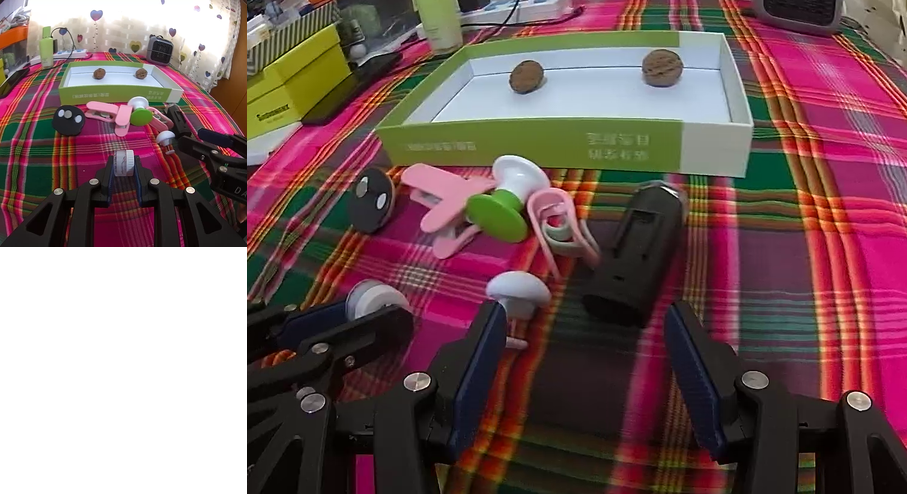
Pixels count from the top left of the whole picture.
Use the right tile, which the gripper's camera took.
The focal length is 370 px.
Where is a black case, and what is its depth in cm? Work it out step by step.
Location: (636, 252)
Edges: (613, 243), (669, 268)
Apparent size = √((669 - 613)² + (268 - 243)²) = 61 px
Physical size ≈ 2.5 cm
Depth = focal length · physical size / apparent size = 370 · 2.5 / 61 = 15.2 cm
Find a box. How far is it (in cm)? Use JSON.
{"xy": [561, 146], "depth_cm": 20.4}
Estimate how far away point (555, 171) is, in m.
0.22
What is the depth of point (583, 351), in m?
0.14
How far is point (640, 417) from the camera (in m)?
0.12
